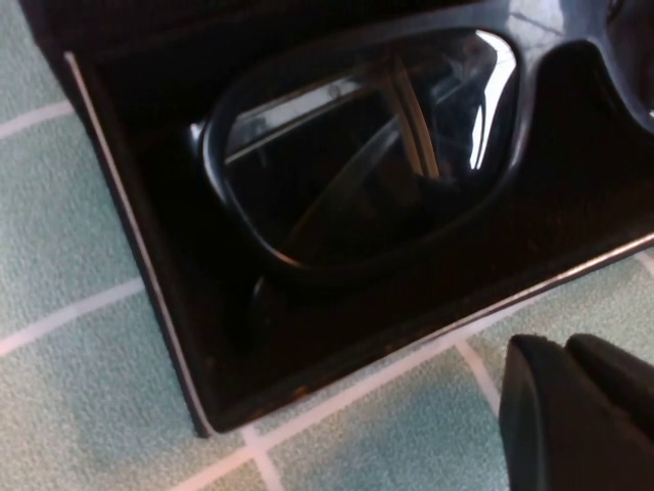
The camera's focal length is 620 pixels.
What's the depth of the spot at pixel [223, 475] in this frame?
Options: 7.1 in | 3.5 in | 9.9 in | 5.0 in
5.0 in
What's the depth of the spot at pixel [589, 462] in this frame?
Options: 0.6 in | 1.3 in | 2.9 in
2.9 in
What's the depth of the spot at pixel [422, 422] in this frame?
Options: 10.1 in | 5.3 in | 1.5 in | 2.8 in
5.3 in
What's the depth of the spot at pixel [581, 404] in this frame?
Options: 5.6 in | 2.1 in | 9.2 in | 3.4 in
3.4 in
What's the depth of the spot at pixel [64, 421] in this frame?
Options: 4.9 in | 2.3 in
4.9 in
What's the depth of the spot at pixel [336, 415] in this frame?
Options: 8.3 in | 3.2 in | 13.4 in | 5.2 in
5.2 in
